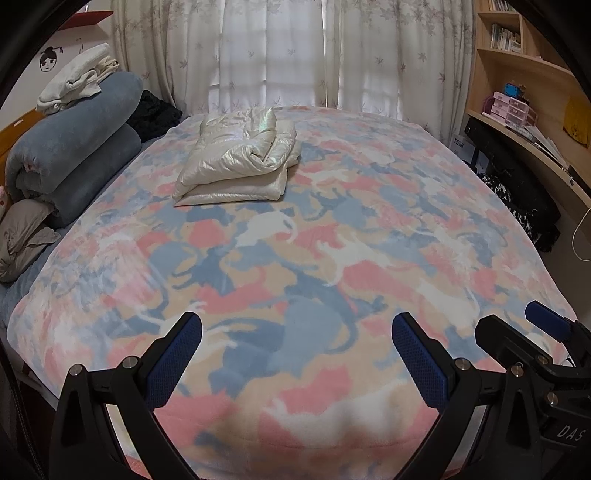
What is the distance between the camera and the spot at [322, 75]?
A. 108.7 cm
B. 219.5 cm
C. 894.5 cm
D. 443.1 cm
A
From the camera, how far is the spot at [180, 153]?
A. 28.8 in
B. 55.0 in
A
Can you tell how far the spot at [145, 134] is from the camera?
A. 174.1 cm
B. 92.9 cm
B
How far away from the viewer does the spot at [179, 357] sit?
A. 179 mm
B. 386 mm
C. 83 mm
C
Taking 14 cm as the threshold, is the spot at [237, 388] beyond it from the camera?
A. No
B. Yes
B
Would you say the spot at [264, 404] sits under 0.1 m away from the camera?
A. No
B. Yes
A
